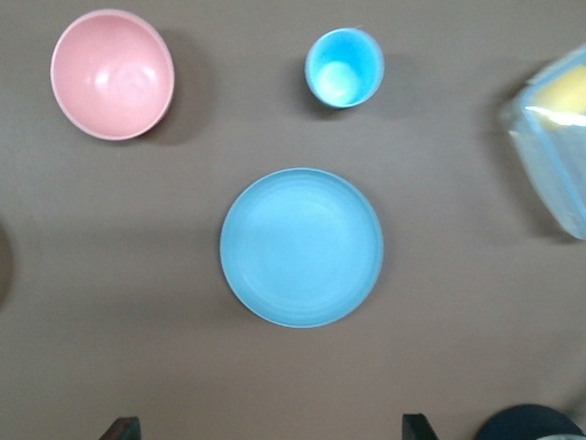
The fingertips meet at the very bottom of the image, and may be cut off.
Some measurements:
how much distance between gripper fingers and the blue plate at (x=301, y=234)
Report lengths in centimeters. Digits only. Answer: 41.2
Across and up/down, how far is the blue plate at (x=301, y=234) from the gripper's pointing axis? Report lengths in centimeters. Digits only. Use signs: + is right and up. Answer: [1.3, 4.5]
